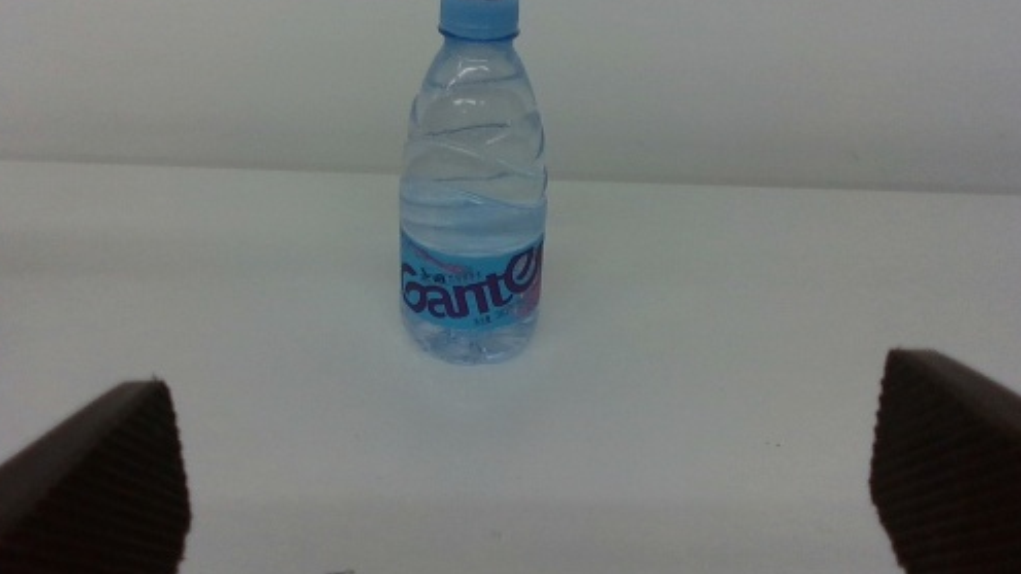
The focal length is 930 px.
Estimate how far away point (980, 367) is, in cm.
46.7
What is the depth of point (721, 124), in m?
0.66
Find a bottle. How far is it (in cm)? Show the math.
Pixel: (476, 167)
Edge pixels: (402, 173), (546, 173)
Size in pixels = 546 - 402 = 144 px
True size: about 6.3 cm
Distance from the camera = focal length * true size / size in pixels = 930 * 6.3 / 144 = 40.7 cm
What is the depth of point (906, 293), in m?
0.53
